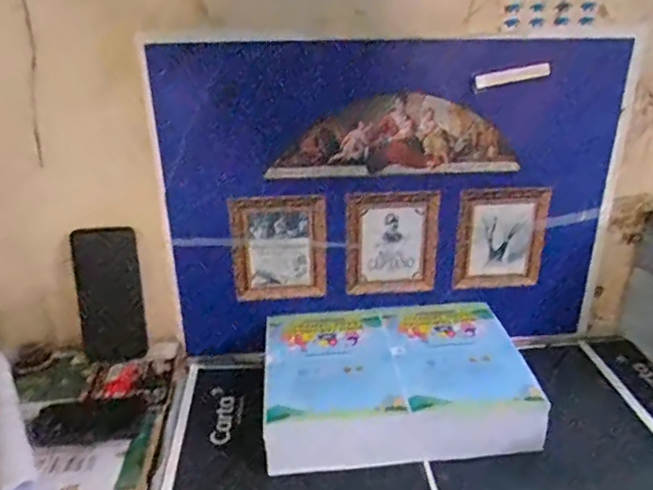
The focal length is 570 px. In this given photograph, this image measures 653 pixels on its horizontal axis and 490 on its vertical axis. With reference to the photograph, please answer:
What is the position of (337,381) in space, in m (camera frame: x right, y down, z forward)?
(0.013, 0.160, 0.667)

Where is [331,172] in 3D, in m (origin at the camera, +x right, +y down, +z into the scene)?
(0.006, -0.092, 0.723)

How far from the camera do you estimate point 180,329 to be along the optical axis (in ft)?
2.599

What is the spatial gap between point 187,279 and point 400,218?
0.299 m

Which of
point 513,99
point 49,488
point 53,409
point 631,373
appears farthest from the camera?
point 631,373

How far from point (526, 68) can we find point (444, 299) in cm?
32.6

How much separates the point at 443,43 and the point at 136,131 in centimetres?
38.9

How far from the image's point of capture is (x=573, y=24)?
26.97 inches

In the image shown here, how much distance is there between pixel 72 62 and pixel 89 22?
0.165 ft

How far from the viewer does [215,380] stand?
30.38 inches

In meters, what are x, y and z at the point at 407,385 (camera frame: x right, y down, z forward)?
(0.094, 0.164, 0.659)

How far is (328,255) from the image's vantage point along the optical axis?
774mm

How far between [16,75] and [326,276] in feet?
1.456

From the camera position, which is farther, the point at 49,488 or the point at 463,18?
the point at 463,18

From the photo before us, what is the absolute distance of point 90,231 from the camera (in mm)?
735

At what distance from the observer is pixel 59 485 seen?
1.859 feet

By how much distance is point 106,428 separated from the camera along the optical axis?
0.634 m

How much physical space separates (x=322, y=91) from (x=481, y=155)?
225mm

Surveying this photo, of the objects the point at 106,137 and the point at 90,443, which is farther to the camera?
the point at 106,137

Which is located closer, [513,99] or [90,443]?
[90,443]

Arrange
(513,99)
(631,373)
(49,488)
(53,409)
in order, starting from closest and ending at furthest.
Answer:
1. (49,488)
2. (53,409)
3. (513,99)
4. (631,373)

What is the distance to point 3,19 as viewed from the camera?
63.6 centimetres

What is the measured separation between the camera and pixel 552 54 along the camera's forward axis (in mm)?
688
